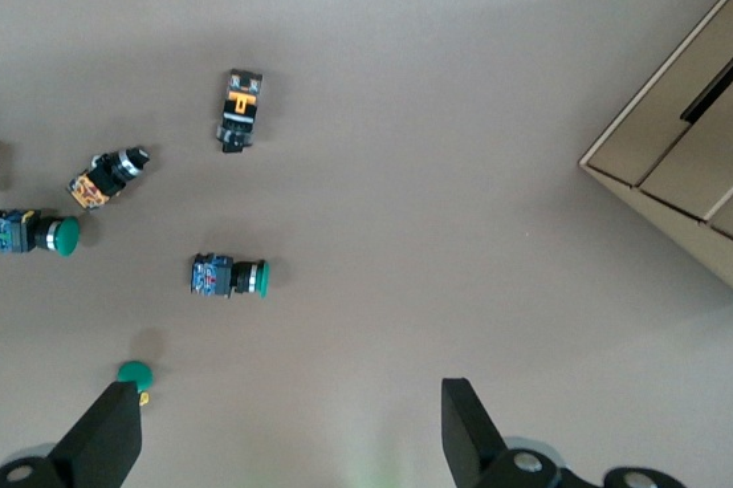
How much should the hand move in the plane normal to the approach direction to point right at the cardboard box at [681, 146]?
Answer:
right by 12.7 inches, then up by 2.9 inches
what's the forward distance to the cardboard box at [681, 146] from the fingertips along the approach axis
Answer:
11.2 inches
